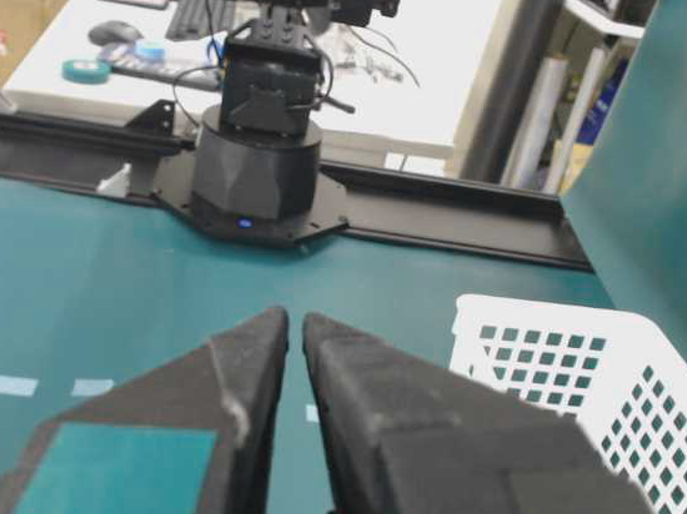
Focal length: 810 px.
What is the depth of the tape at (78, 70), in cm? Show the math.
Physical size ≈ 7.0 cm
Opposite edges: (63, 72), (110, 72)
Size in the image = 110 - 63 = 47 px
Distance = focal length · physical size / size in the image = 810 · 7.0 / 47 = 120.6 cm
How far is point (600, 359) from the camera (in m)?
0.555
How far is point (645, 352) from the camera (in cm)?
53.1
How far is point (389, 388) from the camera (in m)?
0.104
